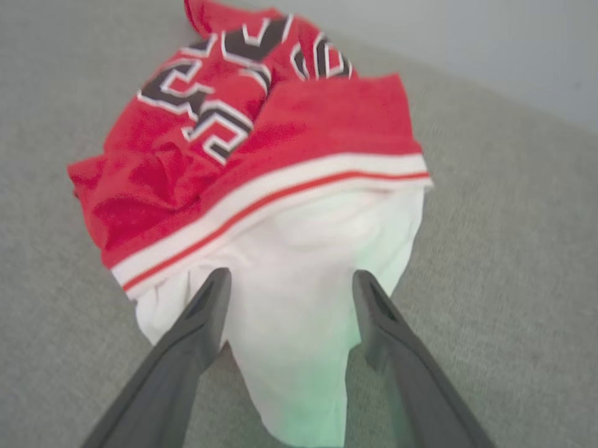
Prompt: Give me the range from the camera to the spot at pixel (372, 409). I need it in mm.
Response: Around 141 mm.

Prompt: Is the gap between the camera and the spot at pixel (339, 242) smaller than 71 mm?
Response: Nope.

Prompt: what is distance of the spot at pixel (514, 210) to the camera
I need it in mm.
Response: About 205 mm from the camera.

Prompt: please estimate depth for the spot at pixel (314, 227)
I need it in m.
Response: It's 0.114 m away.

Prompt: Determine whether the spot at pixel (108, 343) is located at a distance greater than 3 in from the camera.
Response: Yep.

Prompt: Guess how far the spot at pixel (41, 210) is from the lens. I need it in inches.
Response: 6.9 in from the camera.

